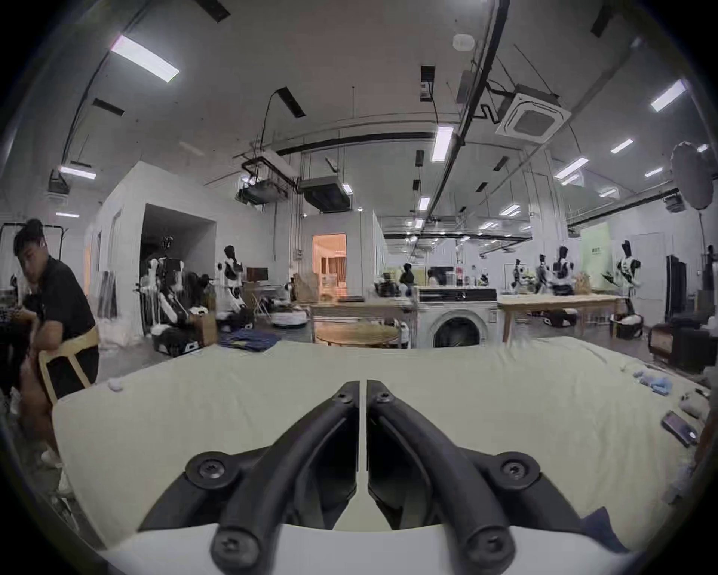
Question: Between the spot at pixel (223, 198) and the spot at pixel (527, 398), which is nearer the lens? Return JSON.
Answer: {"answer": "spot at pixel (527, 398)"}

Question: Between the spot at pixel (186, 329) and the spot at pixel (390, 256), which is nearer the lens? Return JSON.
Answer: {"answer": "spot at pixel (186, 329)"}

Question: Between the spot at pixel (417, 404) and the spot at pixel (319, 102), which is nearer the lens? Return JSON.
Answer: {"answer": "spot at pixel (417, 404)"}

Question: I'd like the distance from the camera to the spot at pixel (239, 289). Answer in cm. Return JSON.
Answer: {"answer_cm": 350}

